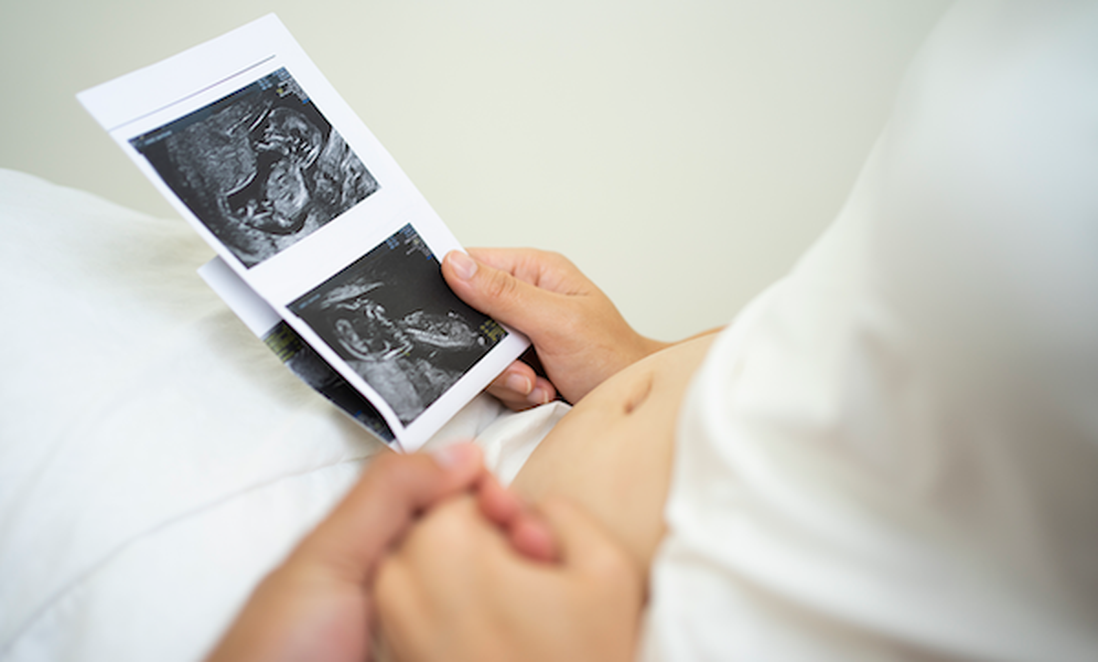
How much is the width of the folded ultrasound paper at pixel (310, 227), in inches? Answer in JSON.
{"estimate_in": 3.6}
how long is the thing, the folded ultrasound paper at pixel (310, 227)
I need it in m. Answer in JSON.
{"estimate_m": 0.191}
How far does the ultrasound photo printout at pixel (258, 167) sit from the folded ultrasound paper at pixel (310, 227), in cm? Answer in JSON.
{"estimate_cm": 3.2}
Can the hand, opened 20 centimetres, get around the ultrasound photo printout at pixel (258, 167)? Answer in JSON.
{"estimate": true}
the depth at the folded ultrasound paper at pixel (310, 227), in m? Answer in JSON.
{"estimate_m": 0.291}
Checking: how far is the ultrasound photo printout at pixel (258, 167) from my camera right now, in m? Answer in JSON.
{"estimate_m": 0.285}
